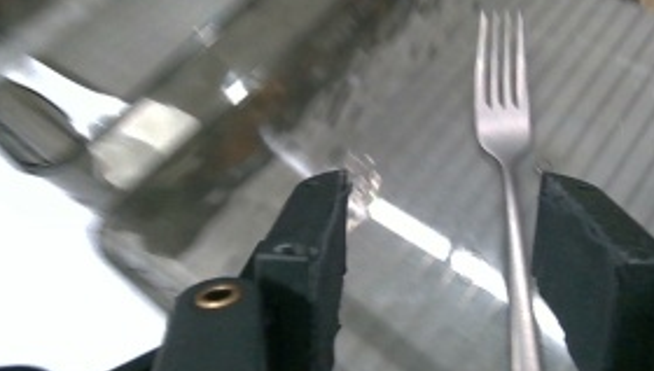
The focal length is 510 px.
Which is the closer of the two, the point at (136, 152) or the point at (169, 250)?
The point at (136, 152).
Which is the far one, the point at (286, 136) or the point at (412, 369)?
The point at (286, 136).
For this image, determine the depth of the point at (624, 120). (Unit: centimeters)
20.8 cm.
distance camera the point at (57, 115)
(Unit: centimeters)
24.8 cm.
